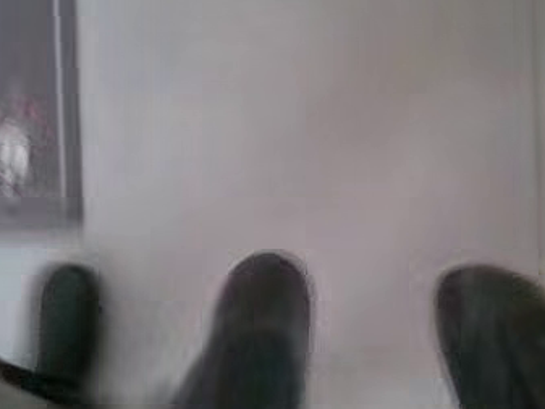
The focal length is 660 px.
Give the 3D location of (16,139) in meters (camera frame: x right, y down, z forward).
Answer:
(-0.247, -0.061, 0.657)

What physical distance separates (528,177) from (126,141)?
15.82 inches

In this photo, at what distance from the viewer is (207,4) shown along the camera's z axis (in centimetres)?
66.9

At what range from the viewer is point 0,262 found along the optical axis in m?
0.651

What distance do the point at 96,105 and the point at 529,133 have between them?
1.424ft

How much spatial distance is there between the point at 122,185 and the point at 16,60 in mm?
161

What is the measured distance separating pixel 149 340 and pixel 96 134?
0.677 ft

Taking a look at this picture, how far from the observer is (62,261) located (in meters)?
0.646

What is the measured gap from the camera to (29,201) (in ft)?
2.141

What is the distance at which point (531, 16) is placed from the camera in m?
0.680

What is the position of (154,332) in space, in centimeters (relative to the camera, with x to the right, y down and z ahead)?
(-11.4, 12.5, 63.4)

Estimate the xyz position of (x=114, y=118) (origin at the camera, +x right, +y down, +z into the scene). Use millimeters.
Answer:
(-153, -82, 657)

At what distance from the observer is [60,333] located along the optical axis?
61.0 centimetres

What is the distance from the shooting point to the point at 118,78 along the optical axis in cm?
66.2

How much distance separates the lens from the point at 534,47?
0.675 m

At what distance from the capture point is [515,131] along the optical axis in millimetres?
668
